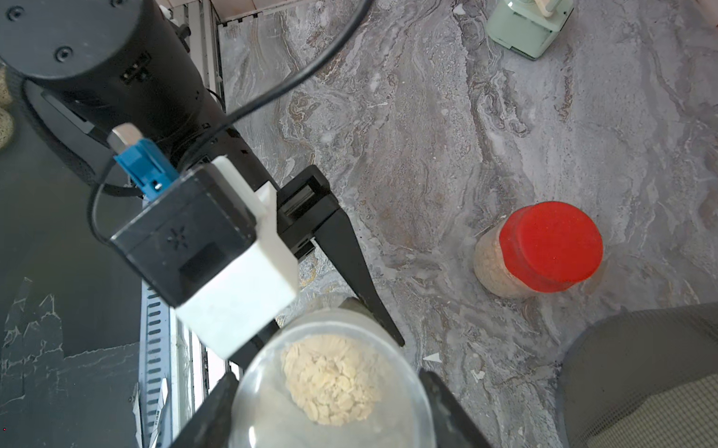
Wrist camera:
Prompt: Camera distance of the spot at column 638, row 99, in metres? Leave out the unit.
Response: 0.447

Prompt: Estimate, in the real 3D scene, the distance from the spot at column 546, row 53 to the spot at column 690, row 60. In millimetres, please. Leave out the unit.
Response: 177

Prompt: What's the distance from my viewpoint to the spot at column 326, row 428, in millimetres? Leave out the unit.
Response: 81

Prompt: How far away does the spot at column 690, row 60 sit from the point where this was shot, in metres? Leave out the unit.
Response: 0.456

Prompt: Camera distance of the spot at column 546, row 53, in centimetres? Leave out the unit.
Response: 47.2

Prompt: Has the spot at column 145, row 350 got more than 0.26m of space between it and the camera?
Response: Yes

